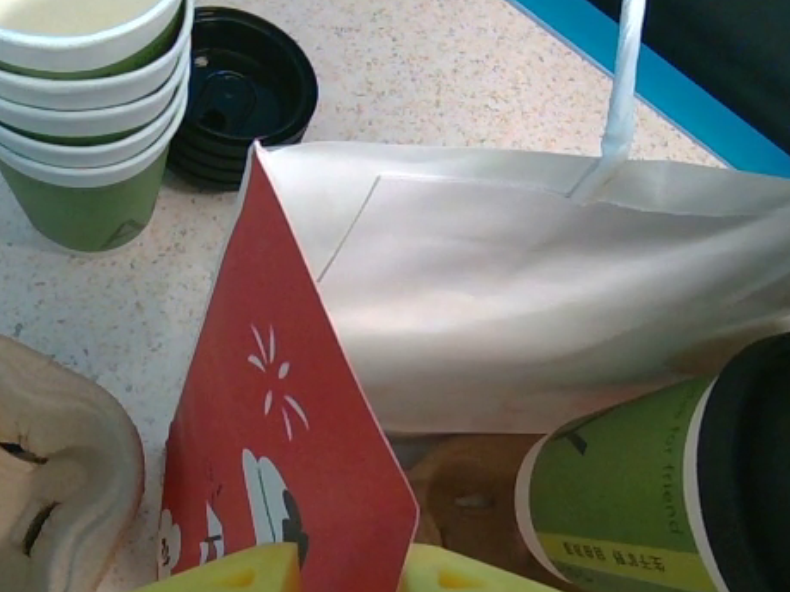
**Question:** If this photo were rotated a quarter turn counterclockwise, would the coffee end up below or above the loose black lid? Return JSON.
**Answer:** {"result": "above"}

**Question:** Quick one: tapping the coffee to move it nearer the loose black lid. right or left side, as seen in the image? Return JSON.
**Answer:** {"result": "right"}

**Question:** Suppose a depth-based mist overlay is applied to the picture. Which of the coffee or the loose black lid would be hidden less by the mist? Return JSON.
**Answer:** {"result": "the coffee"}

**Question:** If the coffee and the loose black lid were lined up directly in front of the lens without changing how far each is from it, which would stay fully visible, the loose black lid or the coffee? Return JSON.
**Answer:** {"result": "the coffee"}

